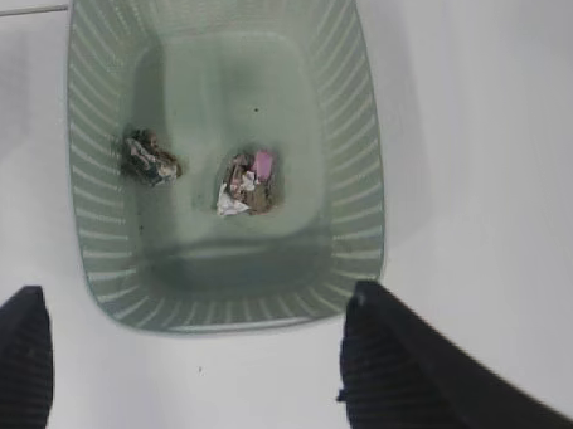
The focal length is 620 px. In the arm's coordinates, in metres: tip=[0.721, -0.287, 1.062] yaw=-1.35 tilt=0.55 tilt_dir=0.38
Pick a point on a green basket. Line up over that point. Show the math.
Green basket: pixel (217, 38)
Going straight down, the gripper lands at: (226, 260)
Error right in the picture: about -0.004 m
Error up in the picture: about 0.145 m
Picture right, in the arm's axes = (cos(yaw), sin(yaw)) = (cos(-1.35), sin(-1.35)) = (0.219, -0.976)
Picture up, in the arm's axes = (-sin(yaw), cos(yaw)) = (0.976, 0.219)
Move = error right * picture right + error up * picture up = -0.004 * (0.219, -0.976) + 0.145 * (0.976, 0.219) = (0.141, 0.036) m
New position = tip + move = (0.721, -0.287) + (0.141, 0.036) = (0.862, -0.251) m
Length of the move = sqrt(0.141^2 + 0.036^2) = 0.146 m
Already lined up (within 0.02 m)? 0.146 >= 0.02, so no
